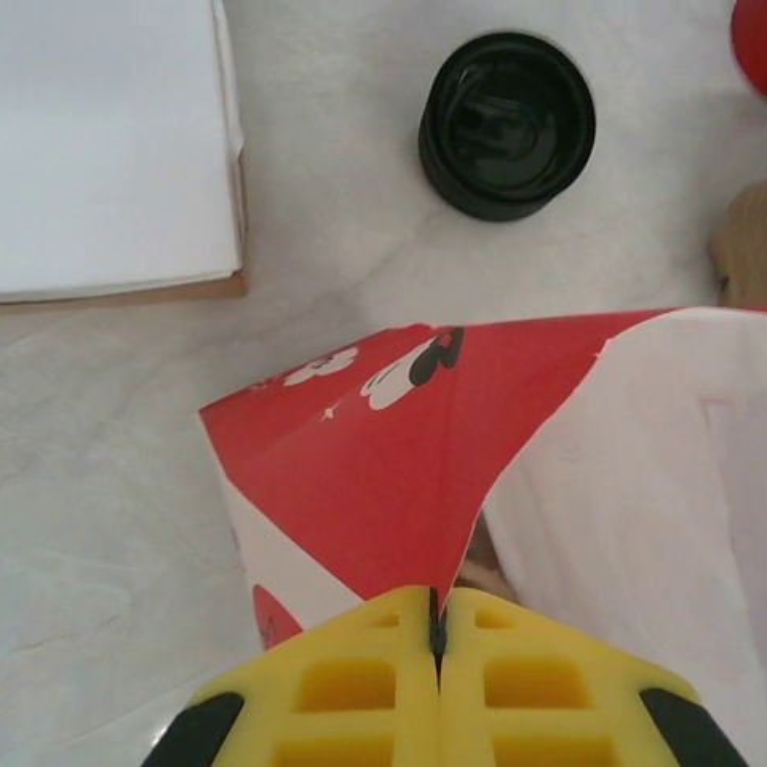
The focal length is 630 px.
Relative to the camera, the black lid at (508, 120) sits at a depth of 33.9 centimeters.
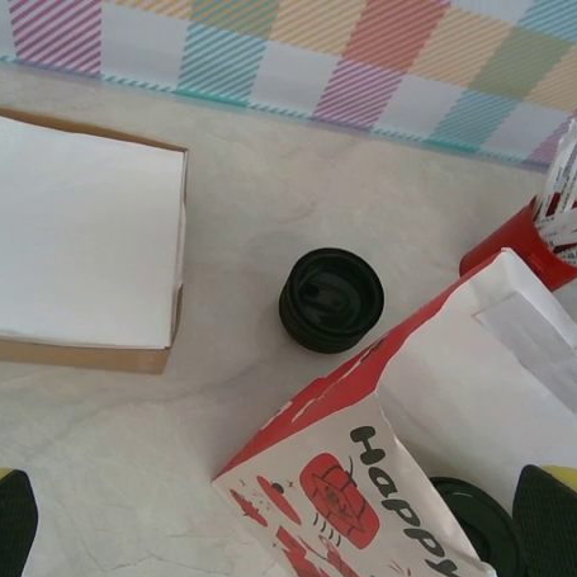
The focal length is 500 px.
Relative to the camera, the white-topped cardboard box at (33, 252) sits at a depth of 38.0 centimeters.
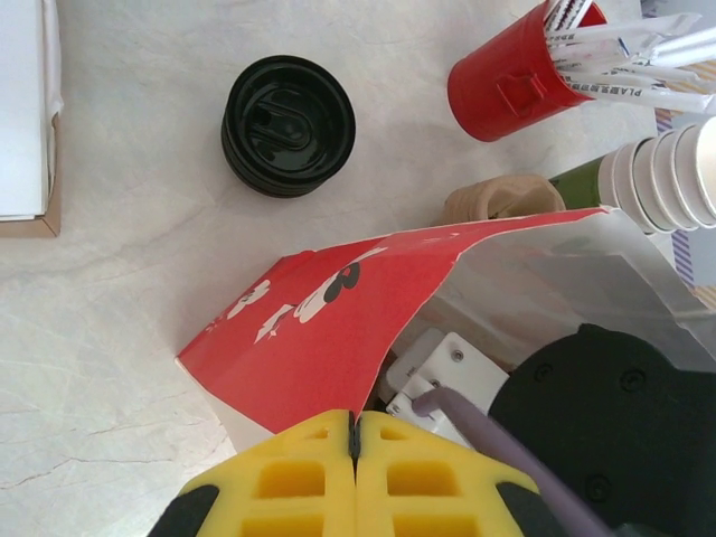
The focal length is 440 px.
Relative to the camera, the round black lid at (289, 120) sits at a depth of 31.4 centimeters.
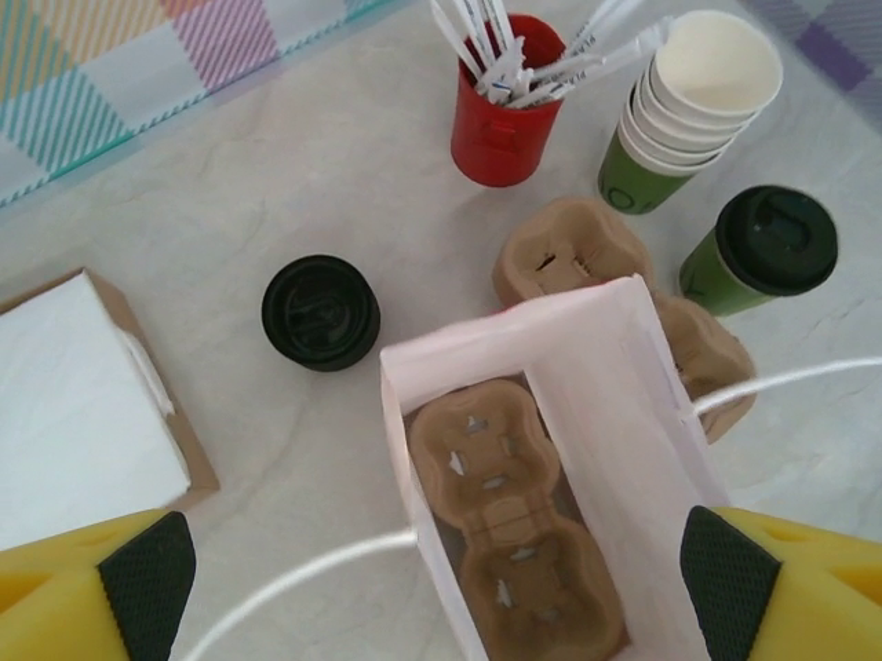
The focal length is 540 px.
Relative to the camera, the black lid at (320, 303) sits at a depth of 44.8 centimeters.
